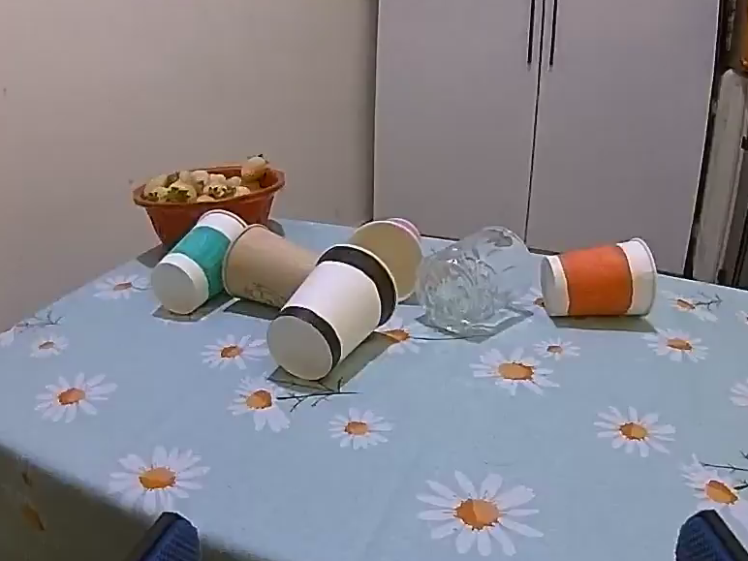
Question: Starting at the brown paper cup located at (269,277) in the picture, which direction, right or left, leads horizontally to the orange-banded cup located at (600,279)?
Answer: right

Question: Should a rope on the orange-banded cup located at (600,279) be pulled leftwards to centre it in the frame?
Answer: yes

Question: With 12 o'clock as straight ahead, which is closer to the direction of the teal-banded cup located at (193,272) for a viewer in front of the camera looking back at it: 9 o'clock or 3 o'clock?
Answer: 3 o'clock

